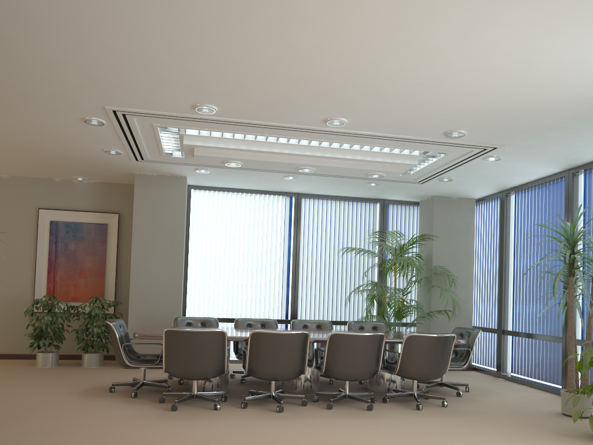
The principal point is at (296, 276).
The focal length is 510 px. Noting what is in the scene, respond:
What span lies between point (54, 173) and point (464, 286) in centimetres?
714

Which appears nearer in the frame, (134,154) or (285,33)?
(285,33)

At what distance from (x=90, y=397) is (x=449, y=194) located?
646cm

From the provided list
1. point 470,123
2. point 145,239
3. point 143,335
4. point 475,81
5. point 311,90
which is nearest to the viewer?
point 475,81

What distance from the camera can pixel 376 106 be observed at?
485 cm

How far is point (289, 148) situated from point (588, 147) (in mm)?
3458

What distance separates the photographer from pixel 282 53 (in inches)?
151

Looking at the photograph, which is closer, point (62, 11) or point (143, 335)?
point (62, 11)

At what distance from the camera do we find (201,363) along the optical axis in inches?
206

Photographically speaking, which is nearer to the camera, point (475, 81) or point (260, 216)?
point (475, 81)

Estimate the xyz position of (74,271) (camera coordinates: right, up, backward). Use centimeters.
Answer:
(-374, 9, -860)

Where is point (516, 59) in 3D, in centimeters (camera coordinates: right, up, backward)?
(164, 162, -381)

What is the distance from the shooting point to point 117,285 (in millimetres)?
8767

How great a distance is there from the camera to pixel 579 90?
4.32 m

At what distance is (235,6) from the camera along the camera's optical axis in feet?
10.6

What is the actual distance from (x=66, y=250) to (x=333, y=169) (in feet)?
16.0

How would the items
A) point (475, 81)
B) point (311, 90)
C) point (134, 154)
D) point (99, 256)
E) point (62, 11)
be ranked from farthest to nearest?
point (99, 256) > point (134, 154) > point (311, 90) > point (475, 81) > point (62, 11)

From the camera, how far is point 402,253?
323 inches

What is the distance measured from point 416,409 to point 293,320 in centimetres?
256

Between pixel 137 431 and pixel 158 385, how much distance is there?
167 cm

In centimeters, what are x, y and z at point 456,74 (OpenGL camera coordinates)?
(128, 162, -409)

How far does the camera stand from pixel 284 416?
5.14m

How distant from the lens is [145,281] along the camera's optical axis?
7.95 metres
